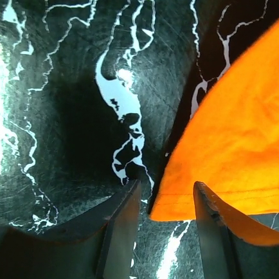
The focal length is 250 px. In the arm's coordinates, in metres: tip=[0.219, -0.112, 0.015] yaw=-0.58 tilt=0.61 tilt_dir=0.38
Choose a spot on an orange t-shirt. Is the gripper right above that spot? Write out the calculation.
Orange t-shirt: pixel (271, 128)
Going straight down, the gripper lands at: (162, 185)
Error right in the picture ≈ 0.077 m
Error up in the picture ≈ 0.028 m
Picture right, in the arm's axes = (cos(yaw), sin(yaw)) = (cos(-0.58), sin(-0.58)) = (0.836, -0.548)
Picture up, in the arm's axes = (-sin(yaw), cos(yaw)) = (0.548, 0.836)
Move = error right × picture right + error up × picture up = 0.077 × (0.836, -0.548) + 0.028 × (0.548, 0.836) = (0.080, -0.019) m
New position = tip + move = (0.219, -0.112) + (0.080, -0.019) = (0.299, -0.131) m
Length of the move = √(0.080² + (-0.019)²) = 0.082 m
Lined up (within 0.02 m)? 0.082 ≥ 0.02, so no
